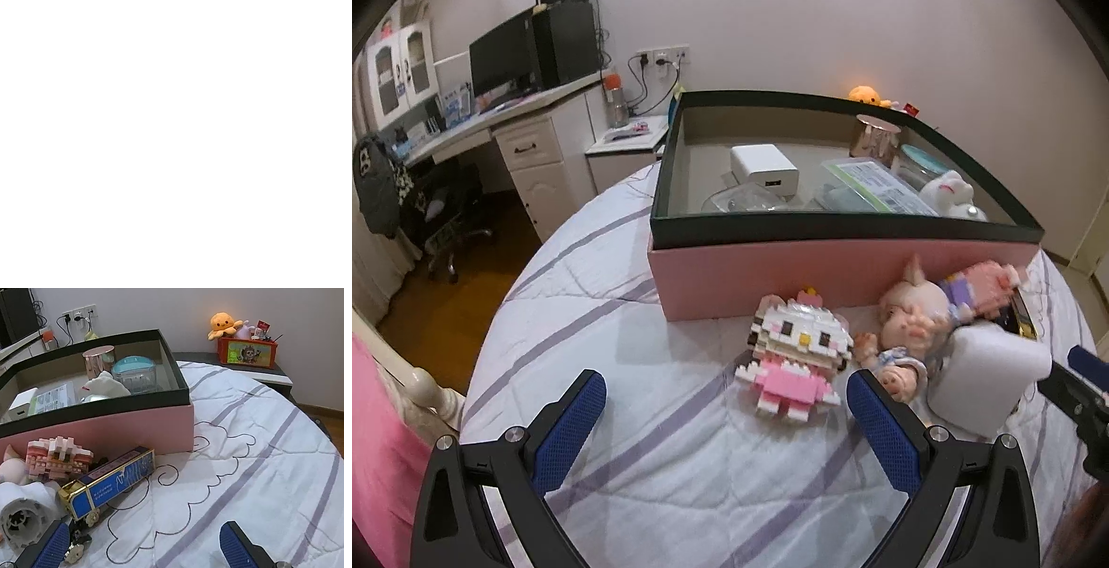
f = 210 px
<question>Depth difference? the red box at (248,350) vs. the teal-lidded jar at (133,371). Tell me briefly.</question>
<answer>Around 84.9 centimeters deeper.</answer>
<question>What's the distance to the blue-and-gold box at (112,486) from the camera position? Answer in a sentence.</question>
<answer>The blue-and-gold box at (112,486) sits about 13.8 centimeters away.</answer>
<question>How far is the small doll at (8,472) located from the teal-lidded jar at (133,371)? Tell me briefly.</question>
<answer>Approximately 16.3 centimeters.</answer>
